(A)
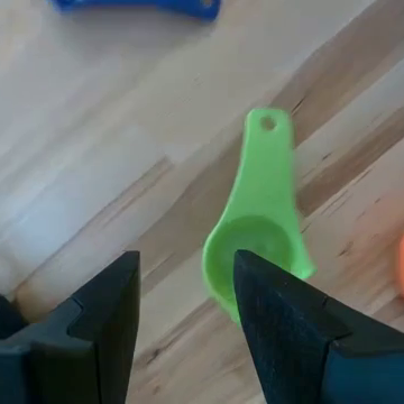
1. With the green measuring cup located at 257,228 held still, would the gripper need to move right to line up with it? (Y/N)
Y
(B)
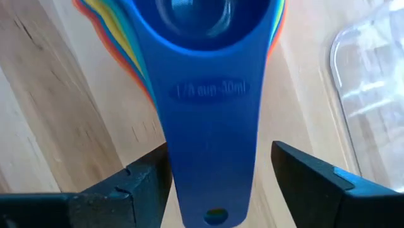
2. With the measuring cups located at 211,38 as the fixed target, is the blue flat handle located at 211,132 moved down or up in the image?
up
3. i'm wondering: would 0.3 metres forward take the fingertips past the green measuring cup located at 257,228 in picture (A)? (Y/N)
Y
